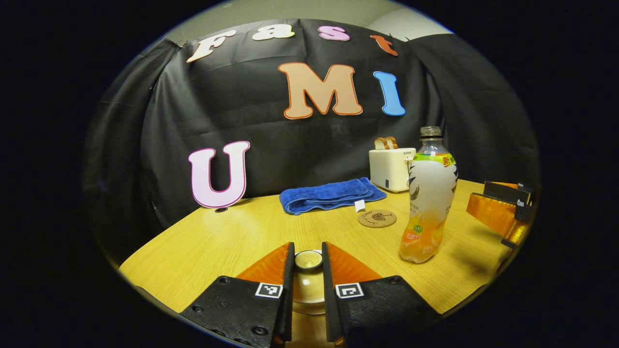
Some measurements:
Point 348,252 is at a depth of 21.6 cm.
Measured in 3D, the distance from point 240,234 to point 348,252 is 24.8 cm.
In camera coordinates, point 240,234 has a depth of 31.7 cm.
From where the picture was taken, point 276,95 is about 56.5 cm away.
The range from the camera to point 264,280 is 8.1 cm.
